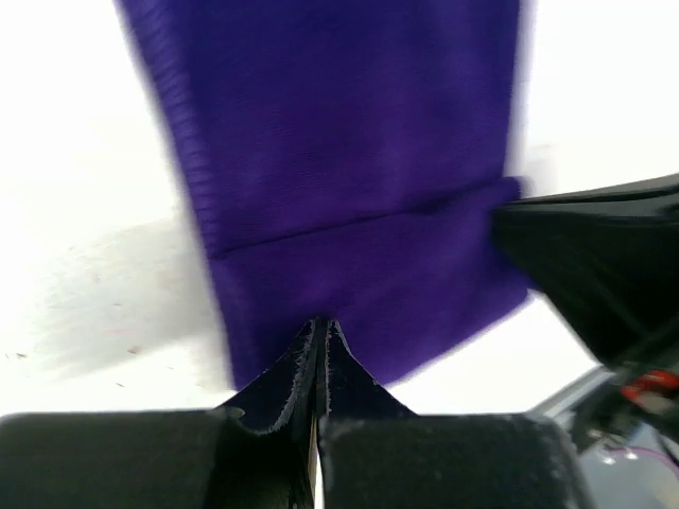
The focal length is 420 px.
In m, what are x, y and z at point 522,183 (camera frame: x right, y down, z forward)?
(0.086, -0.036, 0.202)

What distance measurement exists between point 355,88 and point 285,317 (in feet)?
0.29

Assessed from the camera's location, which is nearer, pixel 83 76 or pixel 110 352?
pixel 83 76

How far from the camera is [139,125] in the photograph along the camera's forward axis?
123 mm

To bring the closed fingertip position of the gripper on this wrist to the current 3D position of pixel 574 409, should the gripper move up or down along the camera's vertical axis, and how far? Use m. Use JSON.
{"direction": "down", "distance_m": 0.109}

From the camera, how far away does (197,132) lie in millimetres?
125

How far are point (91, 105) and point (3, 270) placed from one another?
2.20 inches

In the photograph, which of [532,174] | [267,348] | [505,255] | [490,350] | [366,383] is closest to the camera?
[366,383]

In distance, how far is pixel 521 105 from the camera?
191 mm

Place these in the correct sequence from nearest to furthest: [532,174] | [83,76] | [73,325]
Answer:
[83,76]
[73,325]
[532,174]

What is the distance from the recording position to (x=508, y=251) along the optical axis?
182 millimetres

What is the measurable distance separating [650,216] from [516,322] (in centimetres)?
14.5

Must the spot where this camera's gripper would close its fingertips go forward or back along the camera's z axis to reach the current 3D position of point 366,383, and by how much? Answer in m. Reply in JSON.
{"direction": "back", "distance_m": 0.059}

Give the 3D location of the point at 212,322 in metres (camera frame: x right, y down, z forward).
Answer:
(-0.052, 0.025, 0.161)

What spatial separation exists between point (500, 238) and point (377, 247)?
58mm

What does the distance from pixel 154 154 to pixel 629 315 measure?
17.0 centimetres

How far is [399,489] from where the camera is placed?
0.03m

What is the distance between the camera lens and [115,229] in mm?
131

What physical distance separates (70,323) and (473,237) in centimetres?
16.0

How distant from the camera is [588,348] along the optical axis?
162 mm

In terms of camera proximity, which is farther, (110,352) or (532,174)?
(532,174)

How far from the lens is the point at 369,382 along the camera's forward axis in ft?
0.30

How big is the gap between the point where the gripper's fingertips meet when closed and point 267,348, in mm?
28

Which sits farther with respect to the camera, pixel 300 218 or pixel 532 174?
pixel 532 174

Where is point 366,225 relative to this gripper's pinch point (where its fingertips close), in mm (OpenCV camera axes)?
(16, -37, 18)

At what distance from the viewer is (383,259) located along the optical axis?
0.559 ft

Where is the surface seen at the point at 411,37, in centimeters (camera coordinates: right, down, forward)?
(2.3, -7.8, 14.5)
